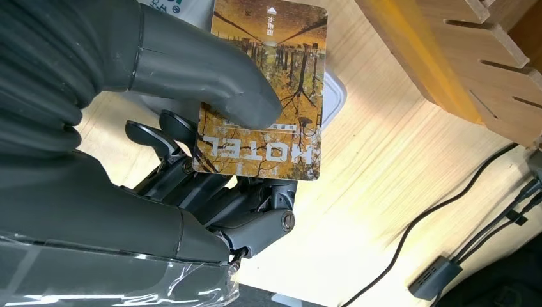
| deeper object, the spot at pixel (472, 208) vs the spot at pixel (517, 252) | the spot at pixel (517, 252) |
| viewer distance to the spot at pixel (436, 279) | 0.383 m |
| the spot at pixel (452, 169) observed depth | 0.315 m |
| 3D distance between the spot at pixel (476, 205) and the spot at pixel (452, 169) | 0.090 m |
| camera depth of the spot at pixel (504, 251) | 0.428 m |
| the spot at pixel (476, 205) distance from lens | 0.358 m |
| the spot at pixel (502, 266) observed depth | 0.426 m |
| the spot at pixel (472, 208) / the spot at pixel (517, 252) distance | 0.170 m |
